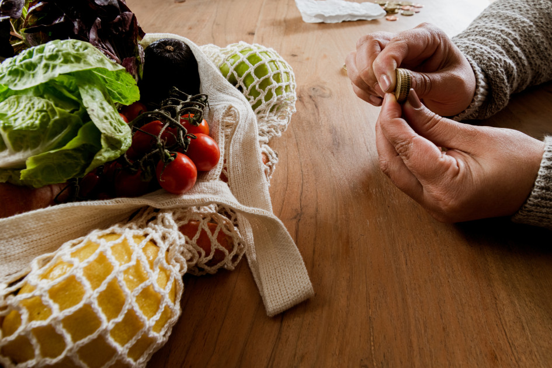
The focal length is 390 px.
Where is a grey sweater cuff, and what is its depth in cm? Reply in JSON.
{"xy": [477, 94], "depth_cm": 58.4}
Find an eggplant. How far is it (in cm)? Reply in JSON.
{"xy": [168, 70], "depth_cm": 54.5}
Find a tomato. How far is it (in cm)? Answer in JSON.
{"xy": [207, 240], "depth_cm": 40.9}
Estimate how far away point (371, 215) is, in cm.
47.0
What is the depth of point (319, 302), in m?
0.40
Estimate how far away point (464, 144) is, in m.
0.45
